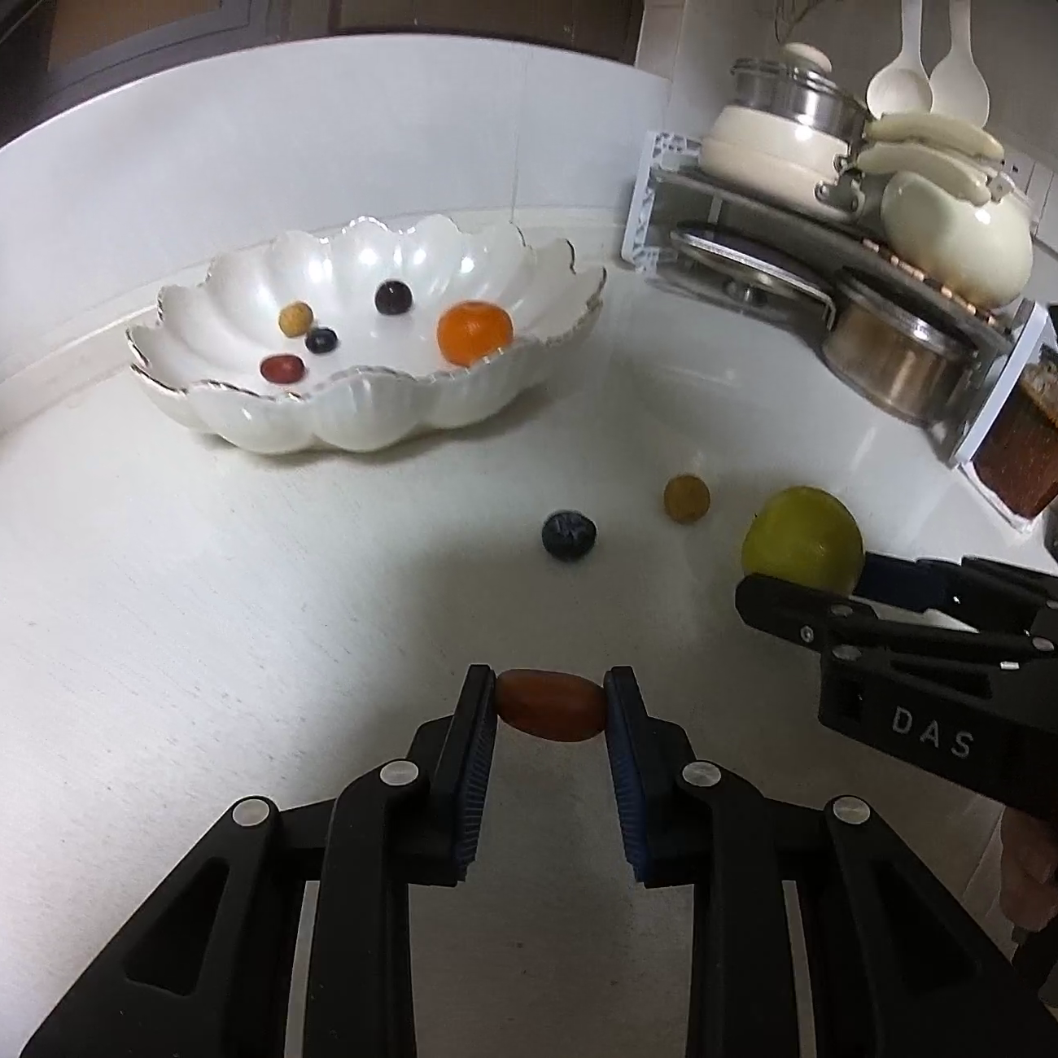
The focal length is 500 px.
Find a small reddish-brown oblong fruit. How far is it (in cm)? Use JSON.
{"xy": [552, 717], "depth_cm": 11.3}
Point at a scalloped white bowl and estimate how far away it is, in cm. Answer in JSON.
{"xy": [328, 416], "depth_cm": 17.4}
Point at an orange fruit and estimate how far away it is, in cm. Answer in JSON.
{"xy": [474, 332], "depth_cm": 26.8}
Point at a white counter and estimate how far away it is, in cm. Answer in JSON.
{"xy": [149, 652], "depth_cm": 15.0}
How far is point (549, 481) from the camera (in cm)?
23.9
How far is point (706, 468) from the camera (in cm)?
26.2
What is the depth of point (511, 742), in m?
0.154
